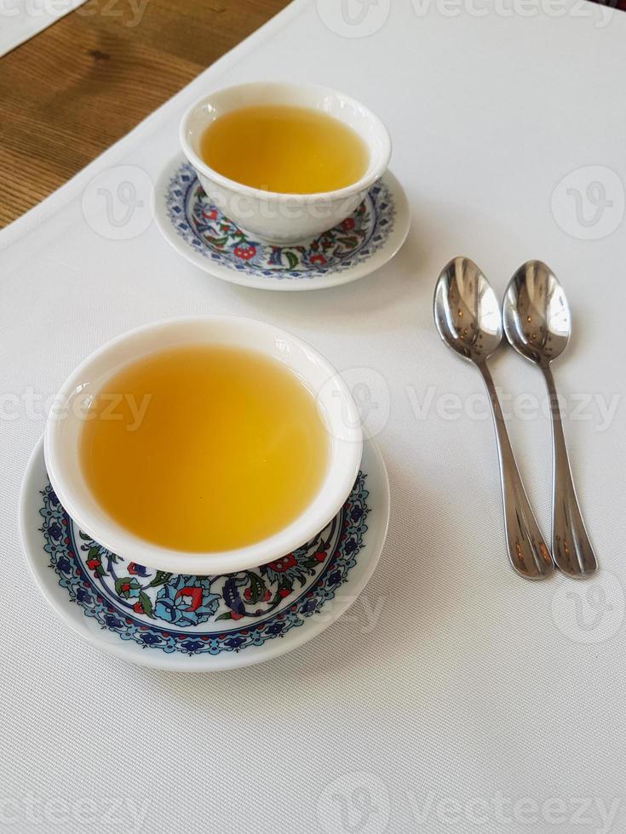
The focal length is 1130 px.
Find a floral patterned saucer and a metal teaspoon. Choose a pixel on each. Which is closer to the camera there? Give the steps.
Floral patterned saucer: at (203, 601), depth ≈ 31.5 cm
Metal teaspoon: at (478, 344), depth ≈ 38.8 cm
Depths: 31.5 < 38.8
Closer to the camera: floral patterned saucer
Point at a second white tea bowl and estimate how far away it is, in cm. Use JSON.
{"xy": [273, 204], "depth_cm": 37.9}
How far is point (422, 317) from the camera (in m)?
0.398
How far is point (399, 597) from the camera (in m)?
0.327
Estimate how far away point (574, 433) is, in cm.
37.1
